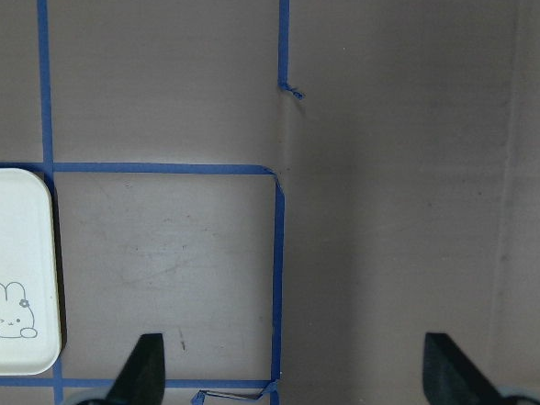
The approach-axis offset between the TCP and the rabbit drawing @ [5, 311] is 28.3 cm.
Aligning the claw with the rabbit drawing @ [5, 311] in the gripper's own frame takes 29.3 cm left and 10.7 cm down.
